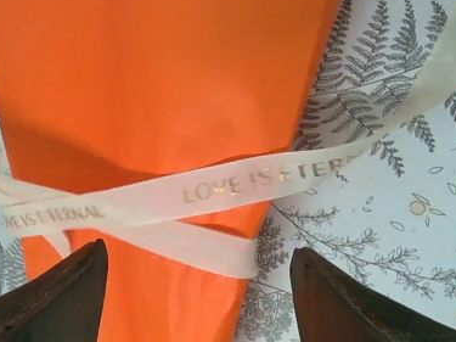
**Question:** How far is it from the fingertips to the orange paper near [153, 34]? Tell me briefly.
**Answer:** It measures 15.6 cm.

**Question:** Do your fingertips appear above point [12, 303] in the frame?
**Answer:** Yes.

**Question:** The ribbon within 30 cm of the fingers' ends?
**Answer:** Yes.

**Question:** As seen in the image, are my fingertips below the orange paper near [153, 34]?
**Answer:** Yes.

